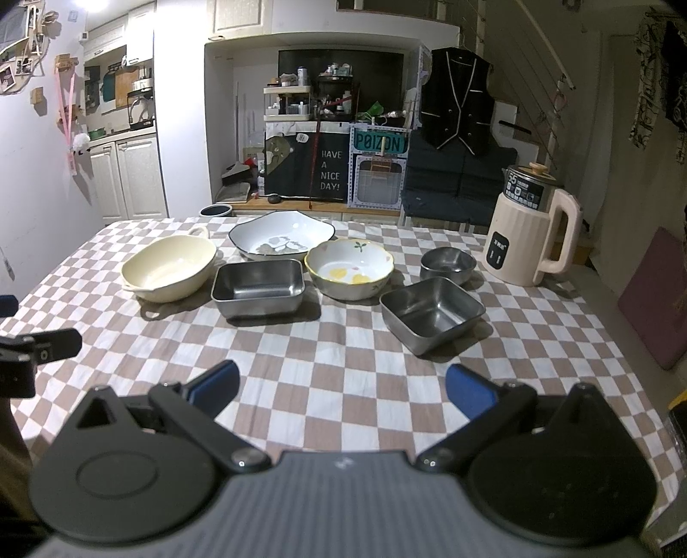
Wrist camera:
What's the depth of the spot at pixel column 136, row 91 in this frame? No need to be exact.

Around 1.73 metres

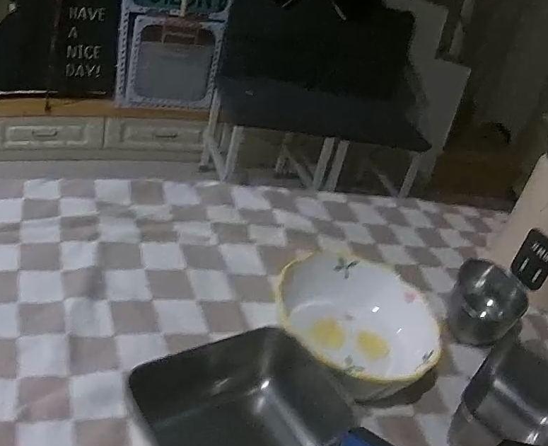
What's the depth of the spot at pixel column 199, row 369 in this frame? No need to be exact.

Around 0.36 metres

